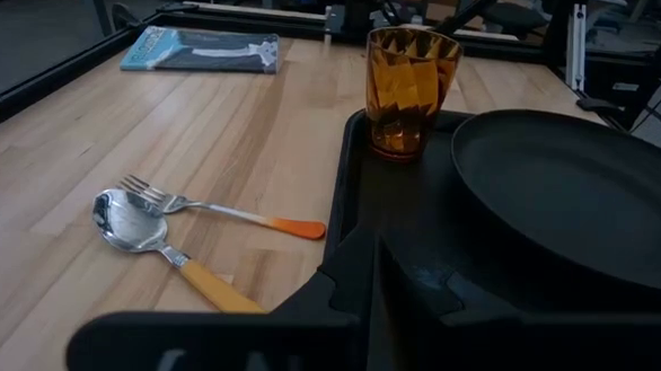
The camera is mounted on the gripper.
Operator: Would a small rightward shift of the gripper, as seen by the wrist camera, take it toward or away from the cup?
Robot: toward
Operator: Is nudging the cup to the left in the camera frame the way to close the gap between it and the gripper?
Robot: yes
